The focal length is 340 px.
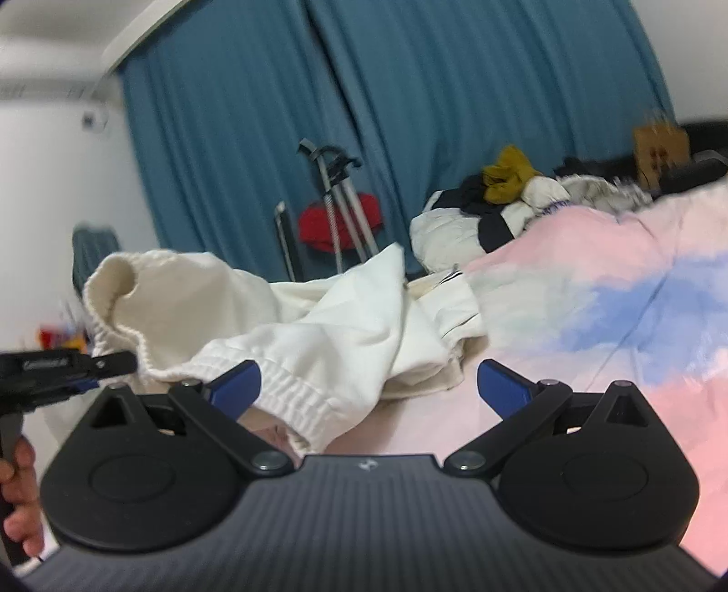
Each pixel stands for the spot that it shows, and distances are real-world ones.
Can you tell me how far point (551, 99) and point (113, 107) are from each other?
2.814 metres

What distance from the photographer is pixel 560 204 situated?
103.3 cm

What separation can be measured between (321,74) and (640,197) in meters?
1.639

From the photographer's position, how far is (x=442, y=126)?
59.74 inches

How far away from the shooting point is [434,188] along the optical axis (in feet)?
5.306

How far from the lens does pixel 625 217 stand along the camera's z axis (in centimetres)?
53.0

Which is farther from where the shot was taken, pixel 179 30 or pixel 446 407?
pixel 179 30

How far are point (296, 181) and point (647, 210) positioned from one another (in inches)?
63.14

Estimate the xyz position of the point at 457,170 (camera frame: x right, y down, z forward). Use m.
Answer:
(0.426, -0.573, 1.577)

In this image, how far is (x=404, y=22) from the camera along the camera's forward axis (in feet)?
4.434

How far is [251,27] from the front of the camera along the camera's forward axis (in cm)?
146.1

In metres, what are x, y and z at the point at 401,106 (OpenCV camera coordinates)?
(0.148, -0.884, 1.504)

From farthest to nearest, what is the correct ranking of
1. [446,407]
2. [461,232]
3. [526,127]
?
[526,127], [461,232], [446,407]

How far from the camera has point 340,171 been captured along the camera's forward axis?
1387 millimetres

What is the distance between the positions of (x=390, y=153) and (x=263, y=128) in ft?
2.356

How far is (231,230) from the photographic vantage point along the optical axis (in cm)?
187.6

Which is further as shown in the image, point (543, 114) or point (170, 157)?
point (170, 157)

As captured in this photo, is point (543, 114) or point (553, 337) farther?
point (543, 114)

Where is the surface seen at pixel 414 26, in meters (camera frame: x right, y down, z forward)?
(0.221, -1.330, 1.351)

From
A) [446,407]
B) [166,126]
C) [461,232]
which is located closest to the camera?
[446,407]

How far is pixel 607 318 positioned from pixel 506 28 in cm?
170.5

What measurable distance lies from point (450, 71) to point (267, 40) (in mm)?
1039

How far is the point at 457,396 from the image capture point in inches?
14.54
